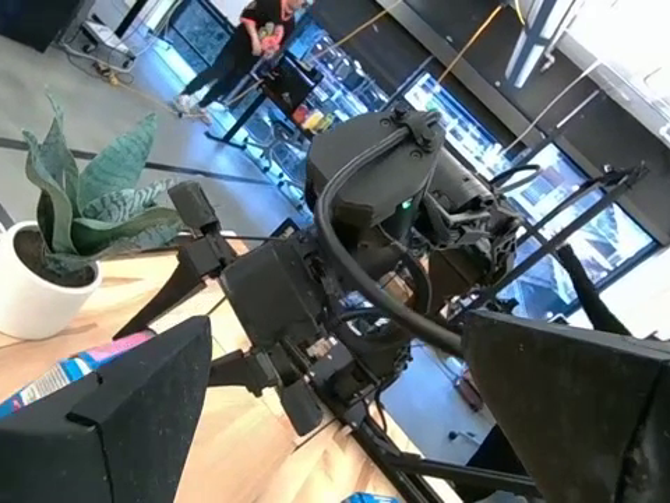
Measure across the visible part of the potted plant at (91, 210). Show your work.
Real size: about 20.9 cm
Edges: (47, 335), (117, 139)
Size in the image = sqrt((117 - 47)^2 + (335 - 139)^2) = 208 px
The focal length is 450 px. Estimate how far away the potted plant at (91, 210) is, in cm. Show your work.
Depth = focal length * real size / size in the image = 450 * 20.9 / 208 = 45.2 cm
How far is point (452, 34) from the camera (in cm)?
414.1
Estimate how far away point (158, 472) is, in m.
0.08
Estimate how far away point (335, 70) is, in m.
4.29
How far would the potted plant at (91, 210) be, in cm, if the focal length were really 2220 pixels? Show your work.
Depth = focal length * real size / size in the image = 2220 * 20.9 / 208 = 223.1 cm
